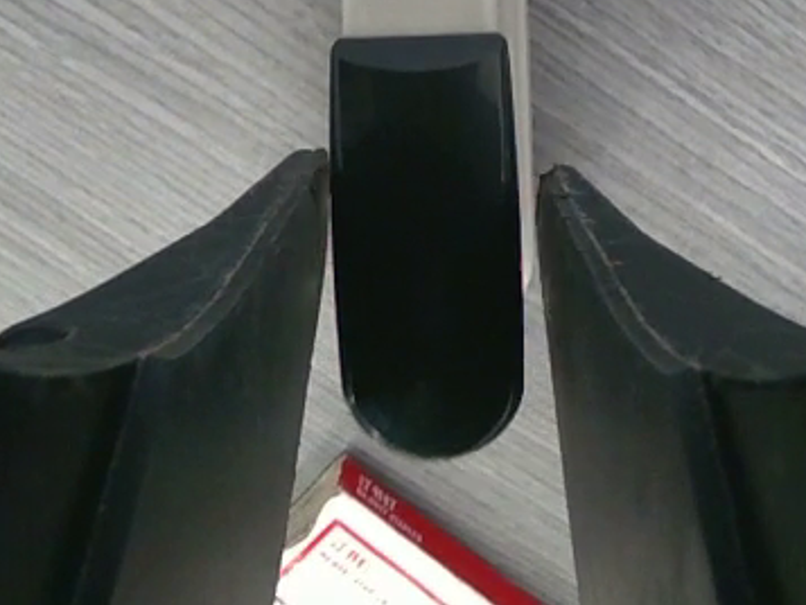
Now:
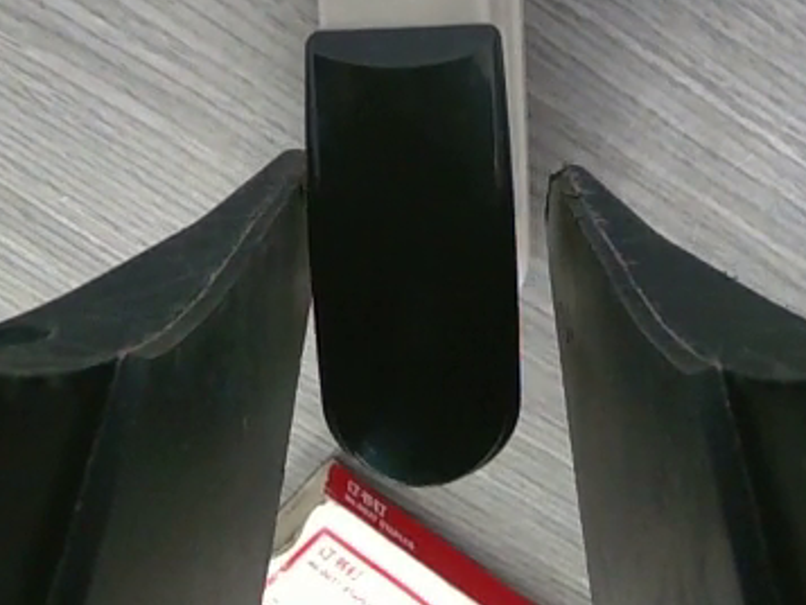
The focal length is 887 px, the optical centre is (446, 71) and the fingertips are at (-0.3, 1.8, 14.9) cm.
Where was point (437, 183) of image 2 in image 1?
[450, 180]
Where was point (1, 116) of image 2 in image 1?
[39, 122]
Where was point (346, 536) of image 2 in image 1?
[358, 528]
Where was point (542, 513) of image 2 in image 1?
[546, 510]
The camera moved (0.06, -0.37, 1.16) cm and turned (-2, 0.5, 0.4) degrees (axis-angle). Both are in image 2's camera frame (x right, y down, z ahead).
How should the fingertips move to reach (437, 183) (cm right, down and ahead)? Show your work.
In image 1: (450, 180)
Lens distortion: small
Without the rotation = (450, 180) rotated by (2, -0.5, -0.4) degrees = (443, 149)
Shift in y = 149 - 183 = -34 px
Pixels from centre = 149 - 71 = 78 px
Depth = (focal length * move down - pixels from centre * move ahead) / shift = (887 * (-0.37) - 78 * 1.16) / (-34) = (-328.19 - 90.48) / (-34) = -418.67 / (-34) = 12.3 cm
Right of the camera = (x - centre x) * depth / focal length = (437 - 446) * 12.3 / 887 = -0.1 cm
Down from the camera = (y - centre y) * depth / focal length = (183 - 71) * 12.3 / 887 = 1.6 cm
Offset = (right, down, depth) - fingertips = (-0.1, 1.6, 12.3) - (-0.3, 1.8, 14.9) = (0.2, -0.2, -2.6) cm
Between the fingers? no
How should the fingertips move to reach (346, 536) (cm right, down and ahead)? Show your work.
In image 1: (358, 528)
Lens distortion: small
Without the rotation = (358, 528) rotated by (2, -0.5, -0.4) degrees = (355, 490)
Shift in y = 490 - 536 = -46 px
Pixels from centre = 490 - 71 = 419 px
Depth = (focal length * move down - pixels from centre * move ahead) / shift = (887 * (-0.37) - 419 * 1.16) / (-46) = (-328.19 - 486.04) / (-46) = -814.23 / (-46) = 17.7 cm
Right of the camera = (x - centre x) * depth / focal length = (346 - 446) * 17.7 / 887 = -2.0 cm
Down from the camera = (y - centre y) * depth / focal length = (536 - 71) * 17.7 / 887 = 9.3 cm
Offset = (right, down, depth) - fingertips = (-2.0, 9.3, 17.7) - (-0.3, 1.8, 14.9) = (-1.7, 7.5, 2.8) cm
Between the fingers? no
